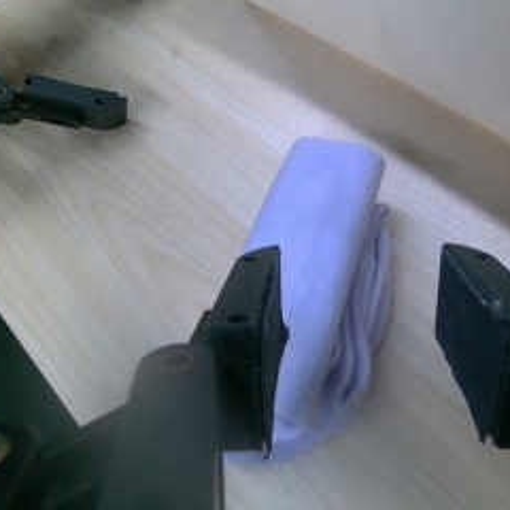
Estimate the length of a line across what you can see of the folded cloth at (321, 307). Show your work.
Physical size ≈ 9.5 cm
Opposite edges: (309, 138), (330, 433)
Size in the image = √((330 - 309)² + (433 - 138)²) = 296 px
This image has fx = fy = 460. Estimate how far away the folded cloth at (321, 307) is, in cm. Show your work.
Depth = focal length · physical size / size in the image = 460 · 9.5 / 296 = 14.8 cm
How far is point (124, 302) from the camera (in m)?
0.194
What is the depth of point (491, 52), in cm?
11.2
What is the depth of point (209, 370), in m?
0.067
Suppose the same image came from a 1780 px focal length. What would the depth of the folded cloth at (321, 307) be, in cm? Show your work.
Depth = focal length · physical size / size in the image = 1780 · 9.5 / 296 = 57.1 cm
